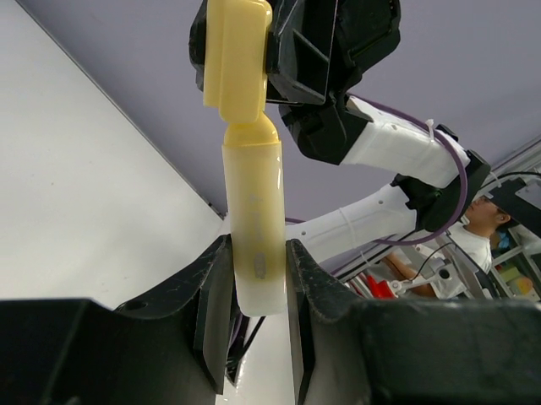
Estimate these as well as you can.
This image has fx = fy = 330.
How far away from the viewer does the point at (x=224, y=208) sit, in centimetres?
79.9 cm

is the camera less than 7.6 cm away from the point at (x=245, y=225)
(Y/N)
N

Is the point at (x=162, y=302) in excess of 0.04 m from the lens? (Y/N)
Y

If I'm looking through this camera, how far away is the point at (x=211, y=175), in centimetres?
76.9 cm

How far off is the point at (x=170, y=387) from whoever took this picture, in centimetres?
6.3 cm

